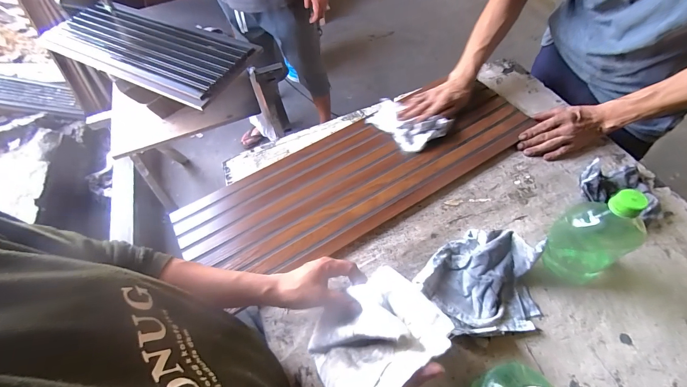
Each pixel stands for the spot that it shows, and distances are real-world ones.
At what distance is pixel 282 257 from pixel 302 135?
0.989 feet

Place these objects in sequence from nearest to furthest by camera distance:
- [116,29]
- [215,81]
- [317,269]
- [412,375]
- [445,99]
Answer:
1. [412,375]
2. [317,269]
3. [445,99]
4. [215,81]
5. [116,29]

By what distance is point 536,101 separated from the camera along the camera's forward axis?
2.343 ft

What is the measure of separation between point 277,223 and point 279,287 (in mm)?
214

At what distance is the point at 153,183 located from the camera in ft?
4.58

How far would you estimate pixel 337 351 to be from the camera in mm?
367

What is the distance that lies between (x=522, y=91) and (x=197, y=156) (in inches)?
66.48

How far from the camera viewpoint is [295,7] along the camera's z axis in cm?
108.0

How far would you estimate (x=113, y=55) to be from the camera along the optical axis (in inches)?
40.82

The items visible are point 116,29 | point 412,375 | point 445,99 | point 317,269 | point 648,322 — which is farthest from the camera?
point 116,29

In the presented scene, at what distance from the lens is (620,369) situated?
1.410 ft

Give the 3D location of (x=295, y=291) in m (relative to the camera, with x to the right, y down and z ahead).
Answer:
(-0.060, 0.123, 0.373)

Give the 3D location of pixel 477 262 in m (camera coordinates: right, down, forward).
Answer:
(0.219, 0.112, 0.485)

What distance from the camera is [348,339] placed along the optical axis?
35.9 cm

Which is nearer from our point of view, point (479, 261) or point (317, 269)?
point (317, 269)

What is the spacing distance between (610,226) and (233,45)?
1107 millimetres

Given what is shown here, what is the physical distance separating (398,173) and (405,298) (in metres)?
0.29

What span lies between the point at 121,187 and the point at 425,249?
2.17m

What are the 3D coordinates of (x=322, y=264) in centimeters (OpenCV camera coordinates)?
(-2.8, 9.5, 39.6)

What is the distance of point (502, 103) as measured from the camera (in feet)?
2.29

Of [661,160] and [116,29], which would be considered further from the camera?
[661,160]

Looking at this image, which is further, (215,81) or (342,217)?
(215,81)

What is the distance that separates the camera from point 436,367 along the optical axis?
0.31 meters
